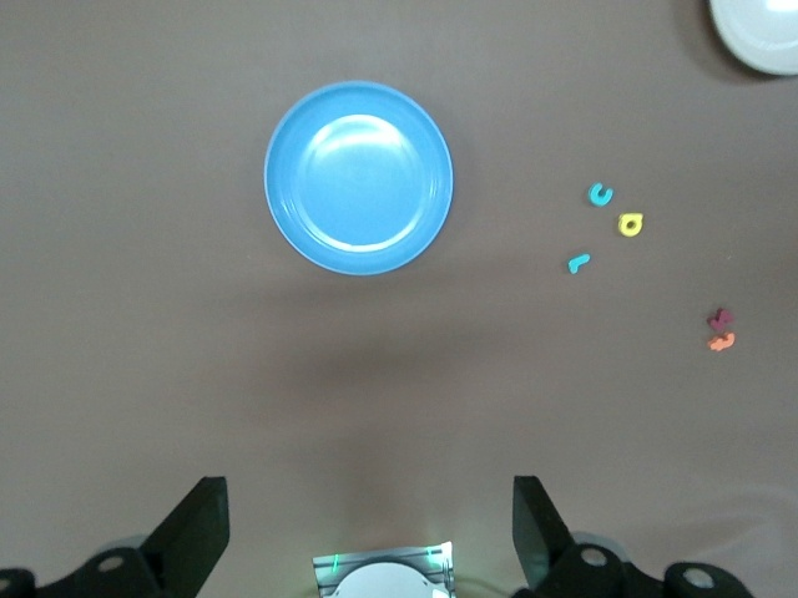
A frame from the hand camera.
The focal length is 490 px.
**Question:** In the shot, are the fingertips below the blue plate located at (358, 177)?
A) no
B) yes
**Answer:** B)

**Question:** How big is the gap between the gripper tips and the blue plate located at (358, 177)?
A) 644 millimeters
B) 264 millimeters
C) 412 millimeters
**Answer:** C)

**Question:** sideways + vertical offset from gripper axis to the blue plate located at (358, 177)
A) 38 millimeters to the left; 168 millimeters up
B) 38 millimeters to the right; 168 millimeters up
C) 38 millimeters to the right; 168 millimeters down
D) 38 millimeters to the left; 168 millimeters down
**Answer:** A)

